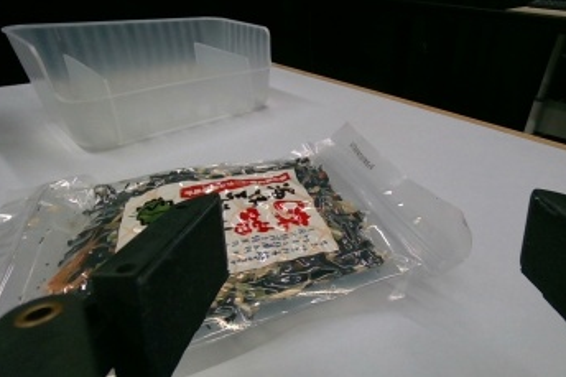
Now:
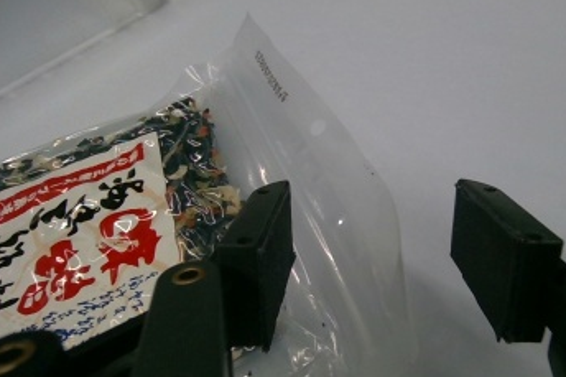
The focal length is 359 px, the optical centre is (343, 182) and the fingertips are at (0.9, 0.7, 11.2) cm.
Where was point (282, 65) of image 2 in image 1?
[371, 151]
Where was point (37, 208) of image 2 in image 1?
[227, 191]
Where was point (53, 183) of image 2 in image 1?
[234, 181]
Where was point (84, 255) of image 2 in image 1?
[264, 217]
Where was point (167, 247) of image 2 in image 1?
[315, 220]
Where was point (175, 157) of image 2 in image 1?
[308, 182]
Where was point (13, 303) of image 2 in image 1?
[231, 229]
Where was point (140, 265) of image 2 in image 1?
[301, 225]
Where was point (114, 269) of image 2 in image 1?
[286, 224]
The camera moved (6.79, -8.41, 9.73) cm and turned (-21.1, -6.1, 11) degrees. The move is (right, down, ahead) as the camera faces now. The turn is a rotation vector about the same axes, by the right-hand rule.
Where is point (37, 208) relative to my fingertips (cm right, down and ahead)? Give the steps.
In image 1: (227, 191)
Lens distortion: small
Corrected for the turn = (227, 191) rotated by (21.1, 6.1, -11) degrees = (254, 76)
Disparity in x = 254 - 37 = 217 px
Pixels from centre = 254 - 343 = -89 px
Depth = (focal length · move right - pixels from centre · move ahead) / disparity = (359 · 6.79 - (-89) · 9.73) / 217 = (2437.61 - (-865.97)) / 217 = 3303.58 / 217 = 15.2 cm
Right of the camera ≈ -13.1 cm
Down from the camera ≈ 1.1 cm
Offset = (right, down, depth) - fingertips = (-13.1, 1.1, 15.2) - (0.9, 0.7, 11.2) = (-14.0, 0.4, 4.0) cm
If I closed now, would that point be between the fingertips? no
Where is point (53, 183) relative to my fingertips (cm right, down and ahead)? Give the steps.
In image 1: (234, 181)
Lens distortion: small
Corrected for the turn = (234, 181) rotated by (21.1, 6.1, -11) degrees = (258, 64)
Disparity in x = 258 - 53 = 205 px
Pixels from centre = 258 - 343 = -85 px
Depth = (focal length · move right - pixels from centre · move ahead) / disparity = (359 · 6.79 - (-85) · 9.73) / 205 = (2437.61 - (-827.05)) / 205 = 3264.66 / 205 = 15.9 cm
Right of the camera ≈ -13.0 cm
Down from the camera ≈ 0.0 cm
Offset = (right, down, depth) - fingertips = (-13.0, 0.0, 15.9) - (0.9, 0.7, 11.2) = (-13.9, -0.7, 4.7) cm
If I closed now, would that point be between the fingertips? no
